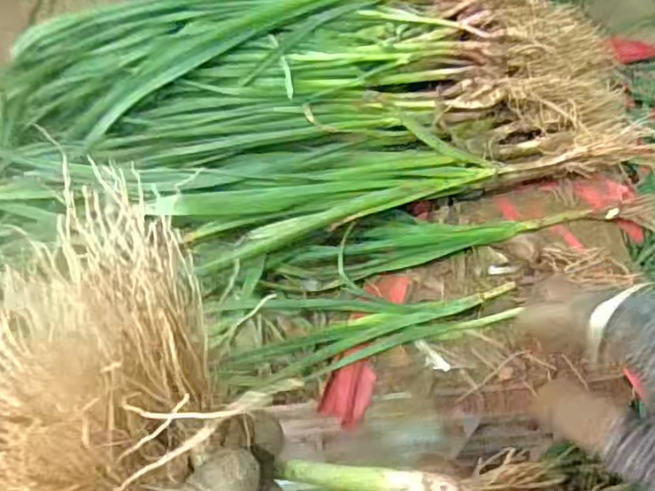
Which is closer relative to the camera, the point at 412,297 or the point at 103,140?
the point at 412,297

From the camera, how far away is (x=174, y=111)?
0.535 metres

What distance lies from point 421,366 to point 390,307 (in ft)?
0.163

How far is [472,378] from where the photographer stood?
457mm

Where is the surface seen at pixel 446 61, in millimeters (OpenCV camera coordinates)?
(102, -158, 537)

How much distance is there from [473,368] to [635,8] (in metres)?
0.932

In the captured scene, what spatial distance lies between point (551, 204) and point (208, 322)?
11.78 inches

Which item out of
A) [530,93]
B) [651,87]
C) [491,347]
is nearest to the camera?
[491,347]

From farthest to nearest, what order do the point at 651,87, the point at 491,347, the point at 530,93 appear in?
the point at 651,87 > the point at 530,93 > the point at 491,347

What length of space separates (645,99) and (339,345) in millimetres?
739

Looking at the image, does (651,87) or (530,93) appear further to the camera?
(651,87)

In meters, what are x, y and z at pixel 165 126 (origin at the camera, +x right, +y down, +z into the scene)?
(-0.134, -0.099, 0.535)

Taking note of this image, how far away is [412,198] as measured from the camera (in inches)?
18.96

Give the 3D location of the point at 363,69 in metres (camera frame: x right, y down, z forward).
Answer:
(0.031, -0.148, 0.530)

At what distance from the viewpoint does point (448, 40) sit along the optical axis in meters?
0.537

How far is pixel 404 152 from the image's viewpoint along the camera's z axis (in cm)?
50.4

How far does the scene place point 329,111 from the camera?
20.49 inches

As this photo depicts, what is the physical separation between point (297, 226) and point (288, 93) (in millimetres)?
122

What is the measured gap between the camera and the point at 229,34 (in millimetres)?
536

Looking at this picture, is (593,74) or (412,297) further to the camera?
(593,74)

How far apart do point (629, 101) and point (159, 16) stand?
72.6cm

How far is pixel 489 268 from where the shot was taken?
0.486 m

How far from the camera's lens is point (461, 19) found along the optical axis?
1.775 feet
